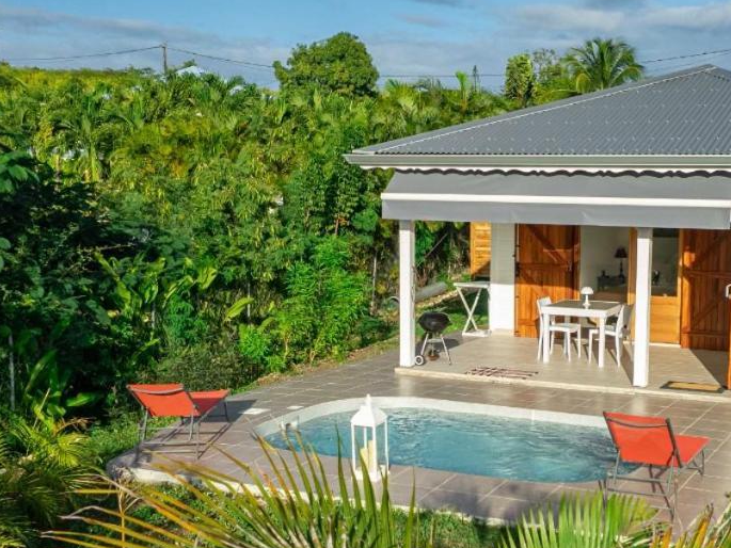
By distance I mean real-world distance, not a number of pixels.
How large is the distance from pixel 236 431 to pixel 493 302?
853 centimetres

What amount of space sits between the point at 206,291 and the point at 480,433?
5.30m

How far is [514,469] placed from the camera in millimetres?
12241

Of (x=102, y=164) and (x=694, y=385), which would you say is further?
(x=102, y=164)

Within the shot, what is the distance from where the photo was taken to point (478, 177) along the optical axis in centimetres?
1633

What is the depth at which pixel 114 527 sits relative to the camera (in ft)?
14.9

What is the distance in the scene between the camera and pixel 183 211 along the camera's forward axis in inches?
678

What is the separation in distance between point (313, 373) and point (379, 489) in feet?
20.7

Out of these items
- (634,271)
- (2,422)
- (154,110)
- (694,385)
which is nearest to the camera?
(2,422)

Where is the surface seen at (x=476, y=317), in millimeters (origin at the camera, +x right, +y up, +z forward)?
(2346, -922, 22145)

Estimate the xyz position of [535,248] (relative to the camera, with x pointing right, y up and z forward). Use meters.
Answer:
(3.25, 0.47, 20.15)

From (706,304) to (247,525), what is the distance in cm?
1525

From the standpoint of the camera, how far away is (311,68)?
58.8 metres

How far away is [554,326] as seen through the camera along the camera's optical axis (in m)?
17.9

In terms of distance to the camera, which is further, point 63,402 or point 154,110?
point 154,110

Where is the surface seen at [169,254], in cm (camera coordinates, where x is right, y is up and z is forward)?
(-298, 30, 1582)

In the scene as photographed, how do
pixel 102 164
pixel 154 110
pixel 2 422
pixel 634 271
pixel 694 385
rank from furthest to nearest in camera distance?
pixel 154 110 → pixel 102 164 → pixel 634 271 → pixel 694 385 → pixel 2 422

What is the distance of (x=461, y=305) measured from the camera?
23.9 meters

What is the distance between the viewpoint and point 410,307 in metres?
17.1

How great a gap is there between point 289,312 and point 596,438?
6.00 m

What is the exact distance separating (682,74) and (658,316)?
4340 mm

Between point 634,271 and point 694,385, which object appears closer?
point 694,385

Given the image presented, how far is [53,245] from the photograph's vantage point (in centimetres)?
1385
